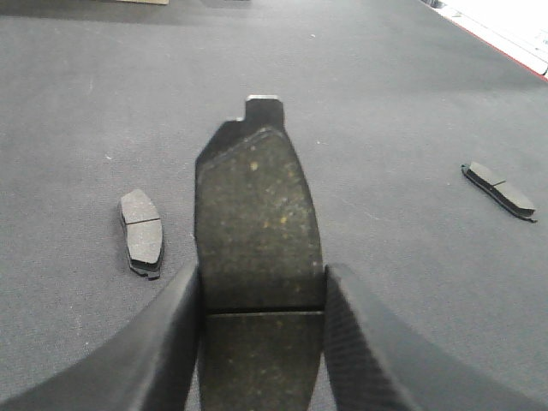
What's the camera depth reading for pixel (497,394)? Round it.
=> 6cm.
Is pixel (369,227) nearer to the point the photo was taken from than pixel (139,51)? Return a boolean.
=> True
How far away from the viewer does pixel (373,35) sit? Round it.
=> 99cm.
What is the distance between the camera and pixel (205,38)? Round it.
=> 83cm.
Tell me whether pixel (223,151) is closer to the camera than pixel (74,68). Return a boolean.
=> True
